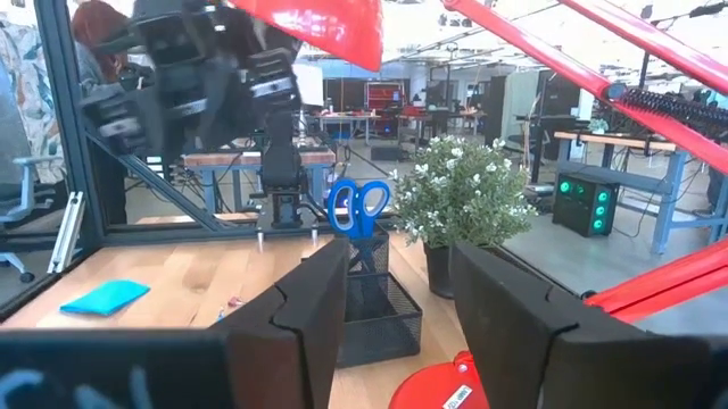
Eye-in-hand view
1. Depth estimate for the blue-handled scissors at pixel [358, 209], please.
0.45 meters
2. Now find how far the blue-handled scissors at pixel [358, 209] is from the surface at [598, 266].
2.79 meters
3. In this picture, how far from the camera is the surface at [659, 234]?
2.88 meters
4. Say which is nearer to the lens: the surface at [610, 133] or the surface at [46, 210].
The surface at [46, 210]
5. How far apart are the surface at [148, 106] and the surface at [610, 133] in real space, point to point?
3.83 meters
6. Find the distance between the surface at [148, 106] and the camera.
0.32 meters
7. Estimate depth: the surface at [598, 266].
2.63 meters
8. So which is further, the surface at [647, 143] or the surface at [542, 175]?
The surface at [542, 175]
